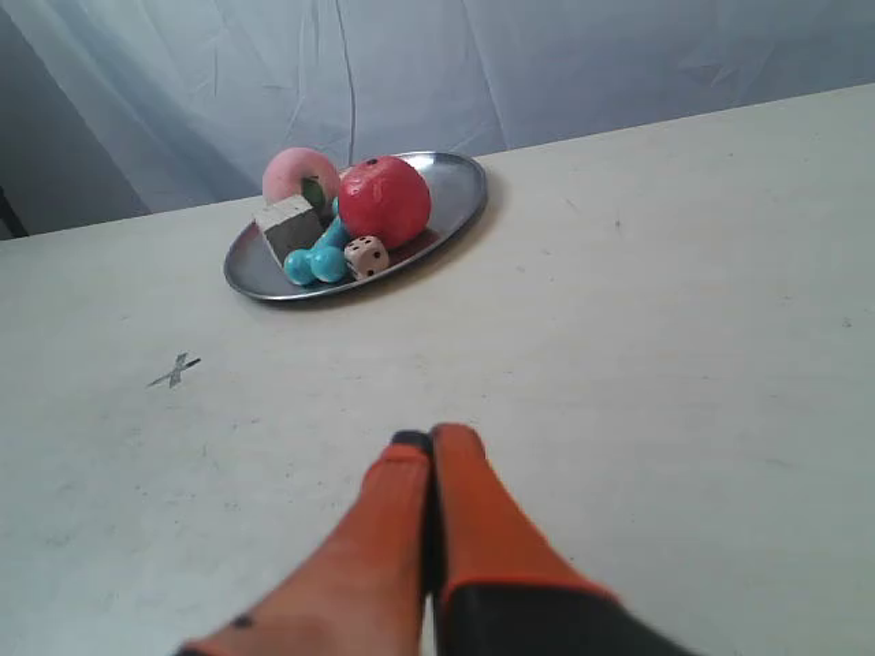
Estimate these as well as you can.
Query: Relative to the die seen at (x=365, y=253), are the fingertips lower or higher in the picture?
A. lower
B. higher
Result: A
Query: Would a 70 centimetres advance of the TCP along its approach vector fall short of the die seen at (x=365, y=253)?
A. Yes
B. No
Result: B
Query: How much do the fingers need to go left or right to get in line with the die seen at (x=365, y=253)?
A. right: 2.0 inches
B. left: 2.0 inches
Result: B
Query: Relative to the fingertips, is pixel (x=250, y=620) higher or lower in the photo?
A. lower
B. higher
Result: A
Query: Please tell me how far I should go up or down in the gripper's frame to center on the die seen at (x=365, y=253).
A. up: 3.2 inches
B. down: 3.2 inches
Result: B
